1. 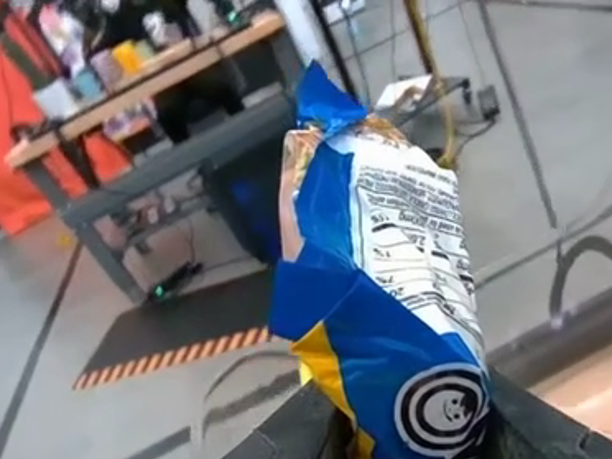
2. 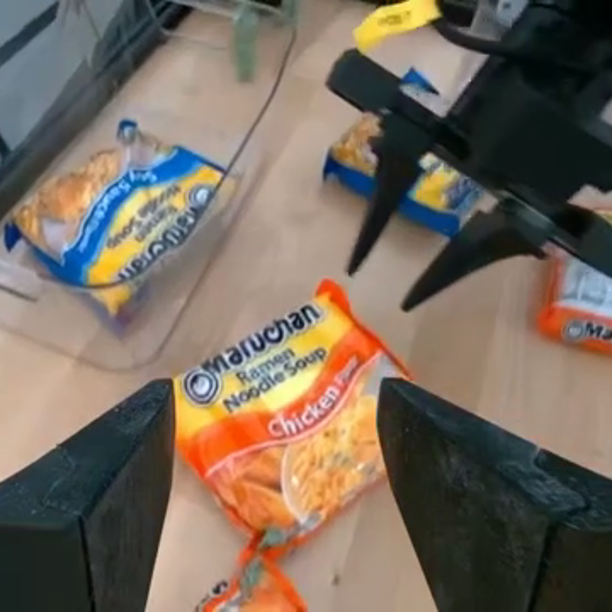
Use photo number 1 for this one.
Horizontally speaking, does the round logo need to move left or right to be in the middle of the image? left
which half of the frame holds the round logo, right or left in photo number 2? left
